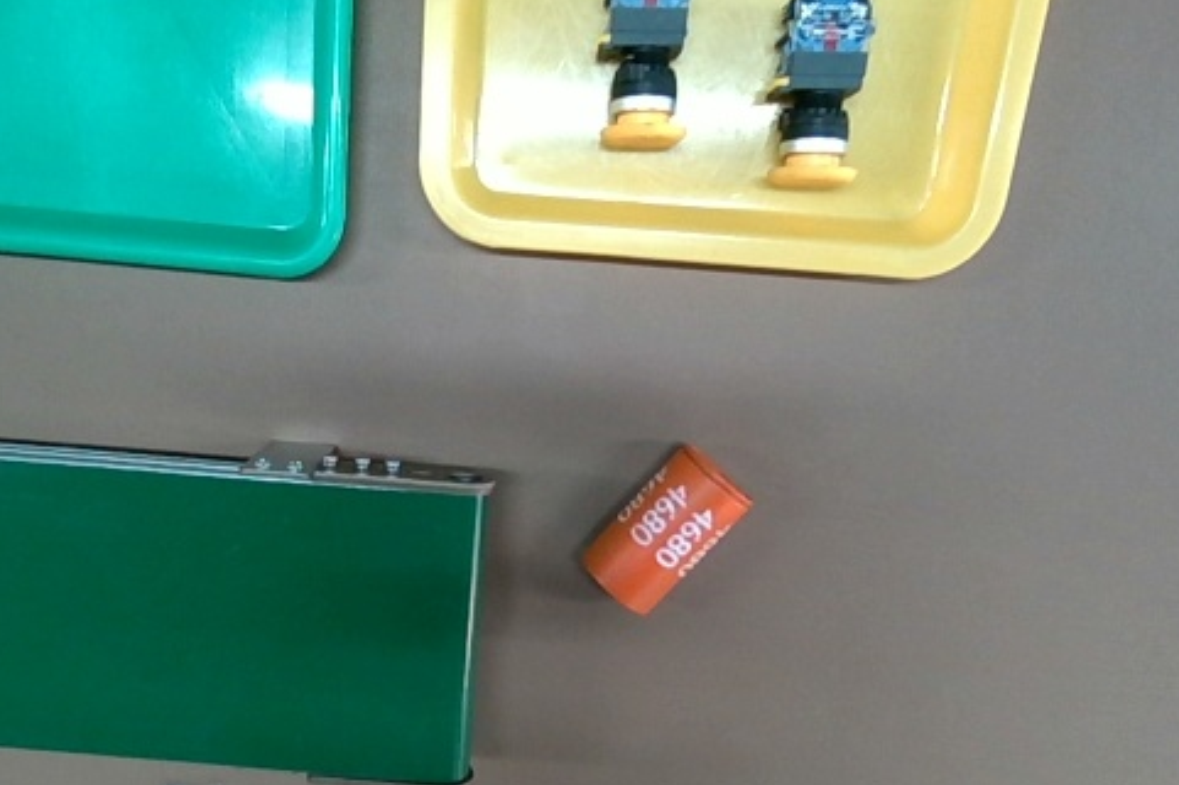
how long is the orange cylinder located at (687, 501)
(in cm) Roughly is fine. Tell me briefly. Measured end to end, the orange cylinder located at (687, 501) is approximately 8 cm.
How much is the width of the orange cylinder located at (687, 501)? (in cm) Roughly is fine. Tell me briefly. Measured across, the orange cylinder located at (687, 501) comes to 5 cm.
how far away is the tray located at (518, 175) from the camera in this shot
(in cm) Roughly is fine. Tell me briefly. The distance from the camera to the tray located at (518, 175) is 45 cm.
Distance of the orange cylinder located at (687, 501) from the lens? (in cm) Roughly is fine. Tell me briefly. The orange cylinder located at (687, 501) appears at a camera distance of 46 cm.
